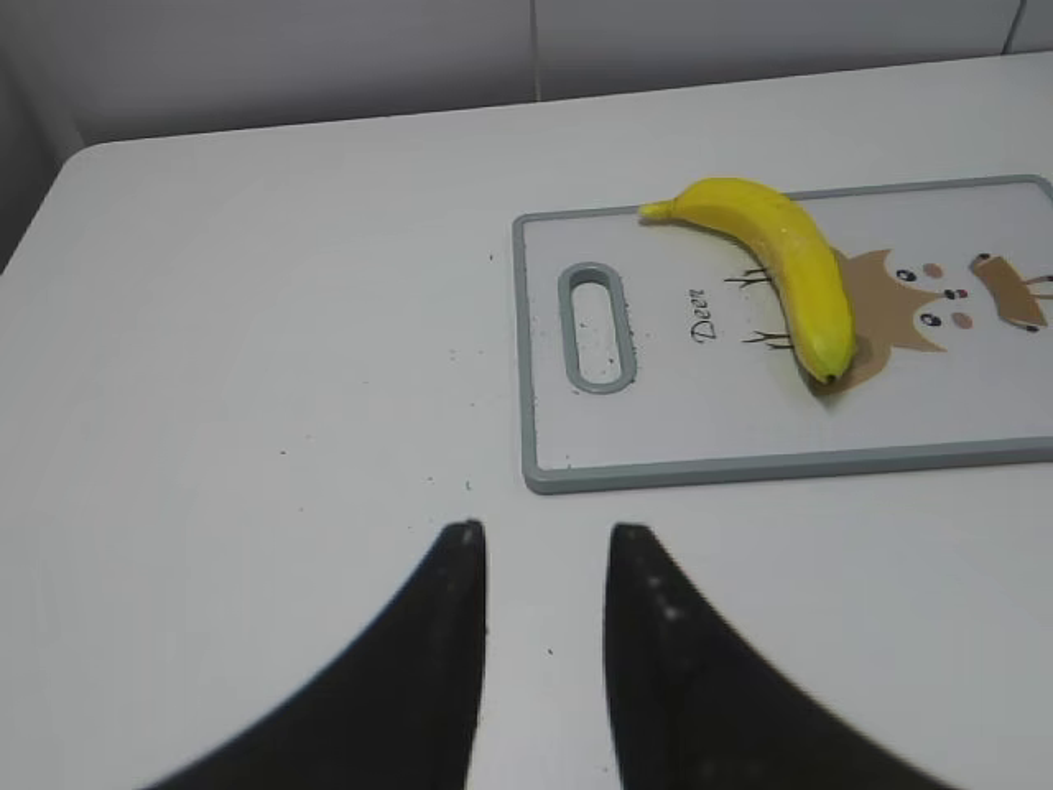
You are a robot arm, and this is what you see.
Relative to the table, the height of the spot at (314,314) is 0.0 centimetres.
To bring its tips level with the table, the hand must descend 23.6 centimetres.
